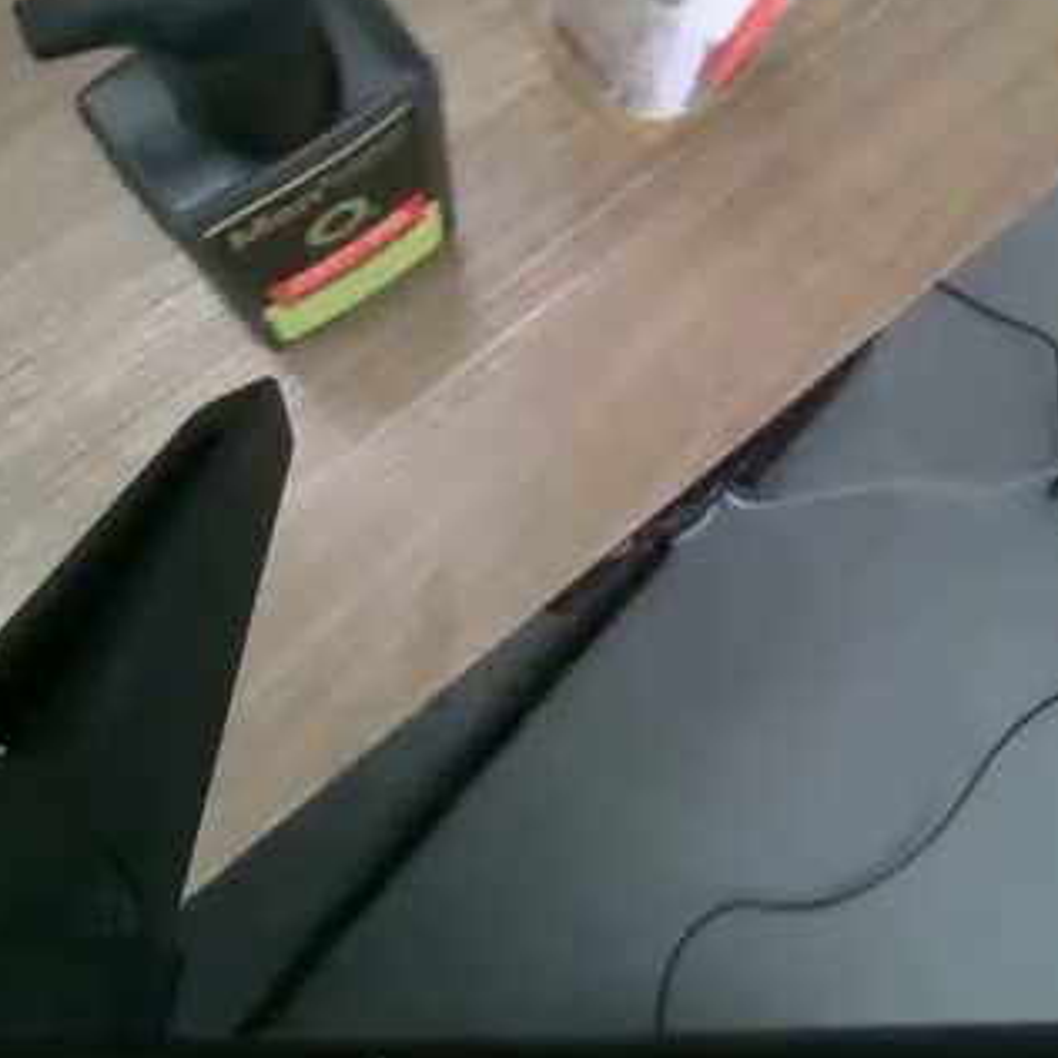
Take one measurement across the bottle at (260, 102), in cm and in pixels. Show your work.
Actual size ≈ 6.2 cm
Edges: (135, 192), (391, 9)
Size in pixels = √((391 - 135)² + (192 - 9)²) = 315 px
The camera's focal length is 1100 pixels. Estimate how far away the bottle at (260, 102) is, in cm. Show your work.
Depth = focal length × actual size / size in pixels = 1100 × 6.2 / 315 = 21.7 cm
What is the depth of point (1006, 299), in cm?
119.5
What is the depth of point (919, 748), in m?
1.11
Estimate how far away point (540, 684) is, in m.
1.05
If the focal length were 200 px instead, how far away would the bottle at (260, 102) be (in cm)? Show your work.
Depth = focal length × actual size / size in pixels = 200 × 6.2 / 315 = 3.9 cm
